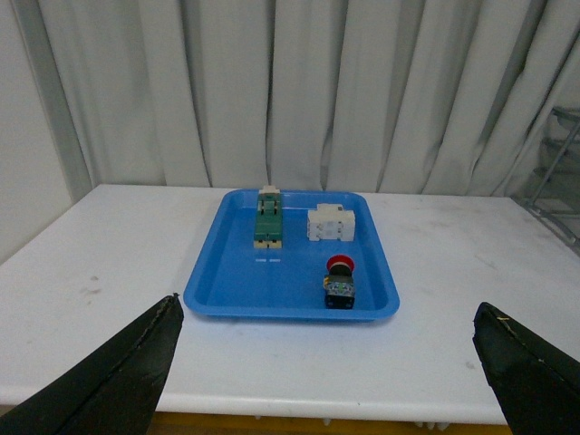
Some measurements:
Query: How far forward until the jaws are level with the button seen at (339, 280) in mm?
Result: About 281 mm.
Query: Q: lateral offset of the button seen at (339, 280) from the end effector's fingertips. Measure in mm.
Result: Roughly 54 mm to the right for the button seen at (339, 280).
